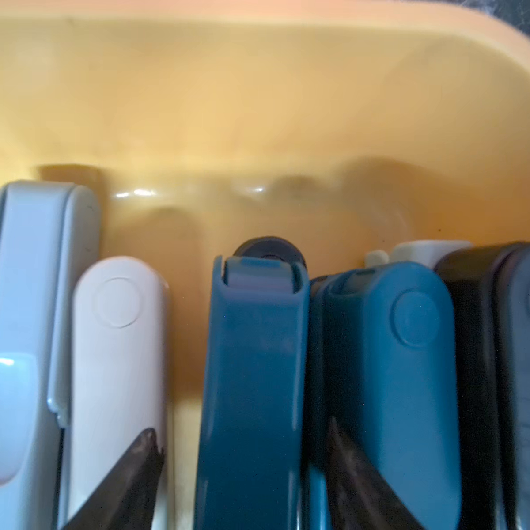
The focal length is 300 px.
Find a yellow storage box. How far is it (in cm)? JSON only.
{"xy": [232, 91], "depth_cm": 8.9}
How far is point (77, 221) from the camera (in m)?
0.108
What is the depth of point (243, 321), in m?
0.080
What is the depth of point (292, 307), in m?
0.081
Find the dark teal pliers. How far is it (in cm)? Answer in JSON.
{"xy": [251, 366], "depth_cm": 7.9}
